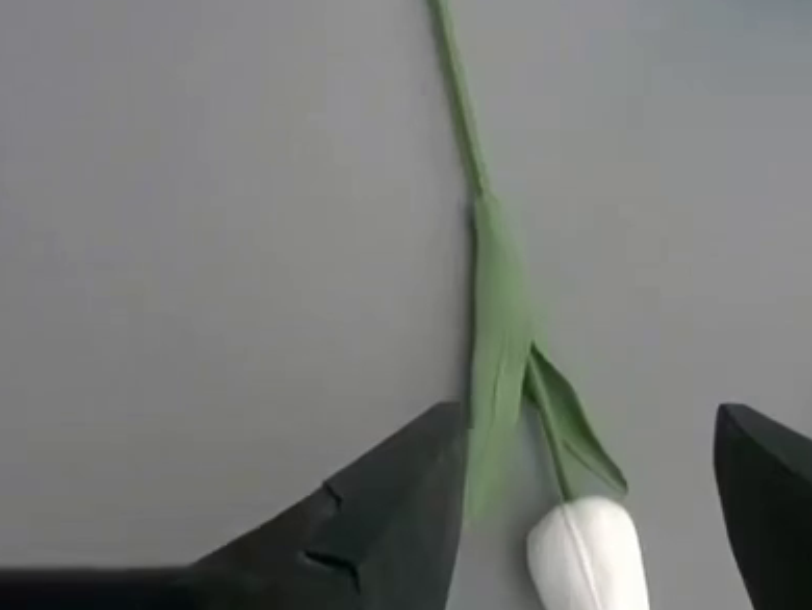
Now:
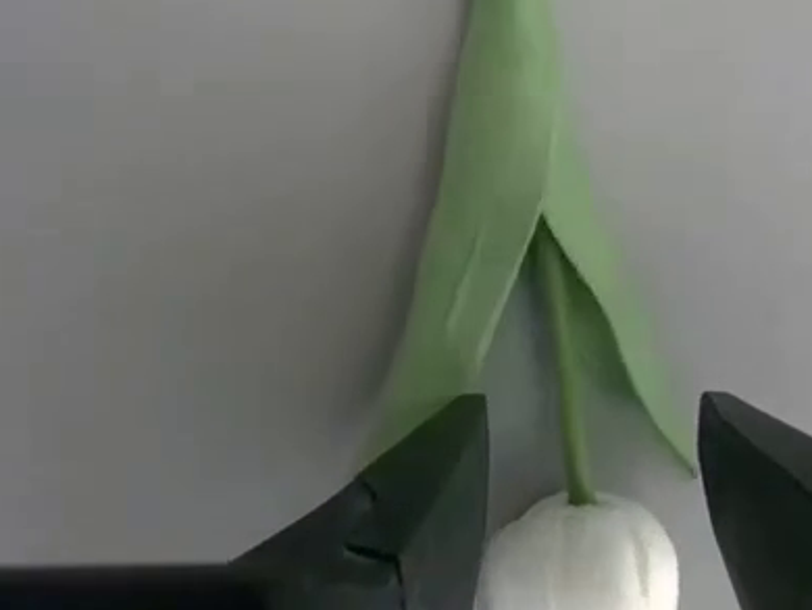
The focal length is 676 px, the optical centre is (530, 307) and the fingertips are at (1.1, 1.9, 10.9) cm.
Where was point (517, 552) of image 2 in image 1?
[546, 535]
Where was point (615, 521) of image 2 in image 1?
[592, 504]
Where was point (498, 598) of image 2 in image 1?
[540, 561]
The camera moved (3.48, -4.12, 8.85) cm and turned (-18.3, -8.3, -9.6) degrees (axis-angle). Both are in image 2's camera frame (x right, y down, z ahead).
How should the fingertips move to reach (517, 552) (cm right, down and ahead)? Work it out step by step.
Match in image 1: (546, 535)
Lens distortion: small
With the camera's turn undone = (546, 535) rotated by (18.3, 8.3, 9.6) degrees = (623, 320)
Parallax in y = 320 - 552 = -232 px
Pixels from centre = 320 - 307 = 13 px
Depth = (focal length * move down - pixels from centre * move ahead) / parallax = (676 * (-4.12) - 13 * 8.85) / (-232) = (-2785.12 - 115.05) / (-232) = -2900.17 / (-232) = 12.5 cm
Right of the camera = (x - centre x) * depth / focal length = (517 - 530) * 12.5 / 676 = -0.2 cm
Down from the camera = (y - centre y) * depth / focal length = (552 - 307) * 12.5 / 676 = 4.5 cm
Offset = (right, down, depth) - fingertips = (-0.2, 4.5, 12.5) - (1.1, 1.9, 10.9) = (-1.3, 2.6, 1.6) cm
If I closed now, would that point be between the fingertips? no
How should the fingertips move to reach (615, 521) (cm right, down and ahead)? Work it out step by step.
Match in image 1: (592, 504)
Lens distortion: small
With the camera's turn undone = (592, 504) rotated by (18.3, 8.3, 9.6) degrees = (673, 301)
Parallax in y = 301 - 521 = -220 px
Pixels from centre = 301 - 307 = -6 px
Depth = (focal length * move down - pixels from centre * move ahead) / parallax = (676 * (-4.12) - (-6) * 8.85) / (-220) = (-2785.12 - (-53.1)) / (-220) = -2732.02 / (-220) = 12.4 cm
Right of the camera = (x - centre x) * depth / focal length = (615 - 530) * 12.4 / 676 = 1.6 cm
Down from the camera = (y - centre y) * depth / focal length = (521 - 307) * 12.4 / 676 = 3.9 cm
Offset = (right, down, depth) - fingertips = (1.6, 3.9, 12.4) - (1.1, 1.9, 10.9) = (0.5, 2.0, 1.5) cm
If I closed now, would that point be between the fingertips? no
